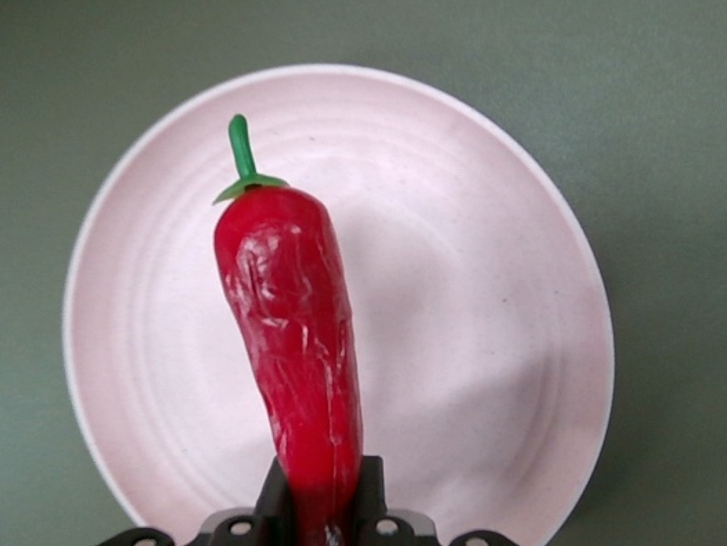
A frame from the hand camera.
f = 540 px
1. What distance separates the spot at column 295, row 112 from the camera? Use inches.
about 7.5 in
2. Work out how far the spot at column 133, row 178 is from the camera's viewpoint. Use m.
about 0.196 m
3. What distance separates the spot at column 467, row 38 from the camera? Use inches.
about 7.5 in
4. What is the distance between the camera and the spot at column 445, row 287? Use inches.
about 7.5 in
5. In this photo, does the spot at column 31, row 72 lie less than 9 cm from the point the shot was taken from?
no
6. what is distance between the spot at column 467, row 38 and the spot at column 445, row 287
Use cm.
about 8.8 cm
